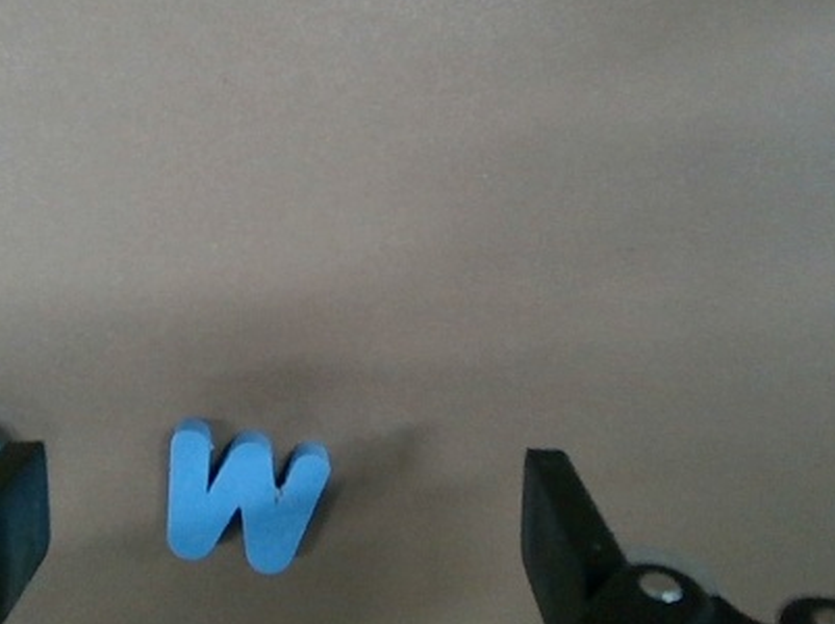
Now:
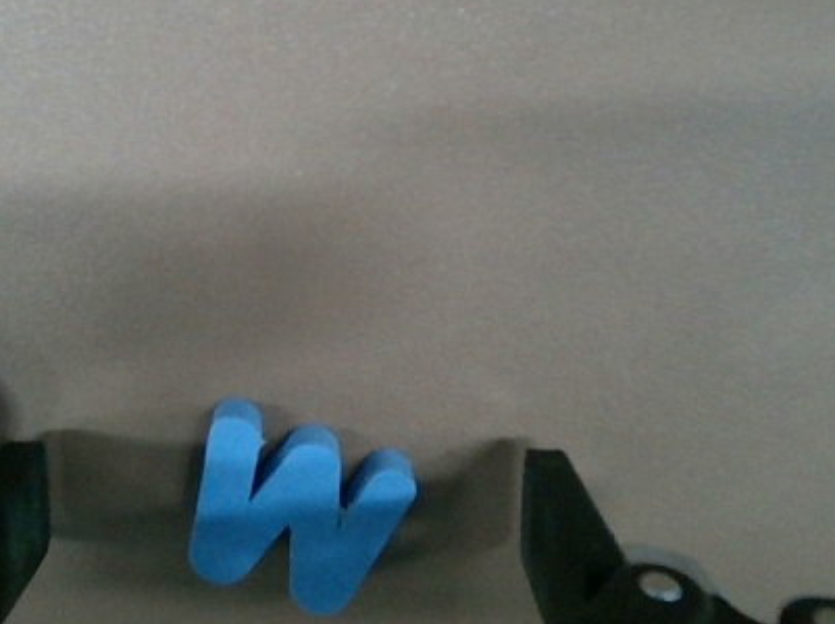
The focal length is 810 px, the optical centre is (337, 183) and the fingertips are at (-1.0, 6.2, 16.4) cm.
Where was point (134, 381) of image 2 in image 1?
[115, 415]
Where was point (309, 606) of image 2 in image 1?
[262, 567]
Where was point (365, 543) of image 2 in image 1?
[297, 513]
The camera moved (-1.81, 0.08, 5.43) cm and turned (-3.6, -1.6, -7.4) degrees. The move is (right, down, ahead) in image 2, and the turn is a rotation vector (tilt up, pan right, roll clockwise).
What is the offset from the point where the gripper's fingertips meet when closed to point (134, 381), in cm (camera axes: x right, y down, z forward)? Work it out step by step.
Same point in image 1: (115, 415)
Lens distortion: small
Corrected for the turn = (115, 415) rotated by (3.6, 1.6, 7.4) degrees = (118, 331)
Shift in y = 331 - 381 = -50 px
Pixels from centre = 331 - 183 = 148 px
Depth = (focal length * move down - pixels from centre * move ahead) / shift = (810 * 0.08 - 148 * 5.43) / (-50) = (64.8 - 803.64) / (-50) = -738.84 / (-50) = 14.8 cm
Right of the camera = (x - centre x) * depth / focal length = (134 - 337) * 14.8 / 810 = -3.7 cm
Down from the camera = (y - centre y) * depth / focal length = (381 - 183) * 14.8 / 810 = 3.6 cm
From the fingertips = (right, down, depth) - fingertips = (-3.7, 3.6, 14.8) - (-1.0, 6.2, 16.4) = (-2.7, -2.6, -1.6) cm
Between the fingers? no
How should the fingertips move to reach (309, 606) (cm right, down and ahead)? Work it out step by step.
Same point in image 1: (262, 567)
Lens distortion: small
Corrected for the turn = (262, 567) rotated by (3.6, 1.6, 7.4) degrees = (242, 495)
Shift in y = 495 - 606 = -111 px
Pixels from centre = 495 - 183 = 312 px
Depth = (focal length * move down - pixels from centre * move ahead) / shift = (810 * 0.08 - 312 * 5.43) / (-111) = (64.8 - 1694.16) / (-111) = -1629.36 / (-111) = 14.7 cm
Right of the camera = (x - centre x) * depth / focal length = (309 - 337) * 14.7 / 810 = -0.5 cm
Down from the camera = (y - centre y) * depth / focal length = (606 - 183) * 14.7 / 810 = 7.7 cm
From the fingertips = (right, down, depth) - fingertips = (-0.5, 7.7, 14.7) - (-1.0, 6.2, 16.4) = (0.5, 1.5, -1.7) cm
Between the fingers? maybe
